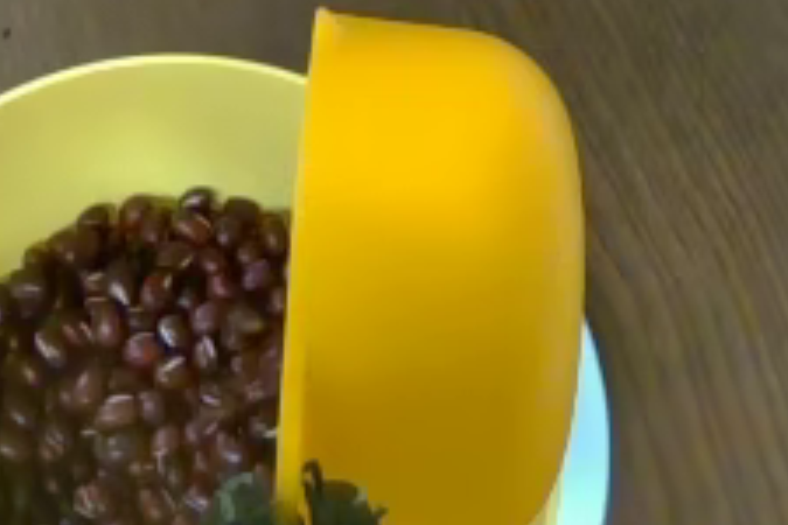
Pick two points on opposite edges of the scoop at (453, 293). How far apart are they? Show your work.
True span ≈ 3.1 cm
Endpoints: (291, 281), (578, 303)
Apparent span = √((578 − 291)² + (303 − 281)²) = 288 px
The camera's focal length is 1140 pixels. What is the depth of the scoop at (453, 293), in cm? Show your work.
Depth = focal length × true span / apparent span = 1140 × 3.1 / 288 = 12.3 cm
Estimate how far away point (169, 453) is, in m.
0.20
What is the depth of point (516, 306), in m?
0.12
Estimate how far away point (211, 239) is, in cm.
21.8
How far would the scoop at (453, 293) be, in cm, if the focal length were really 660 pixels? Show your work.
Depth = focal length × true span / apparent span = 660 × 3.1 / 288 = 7.1 cm
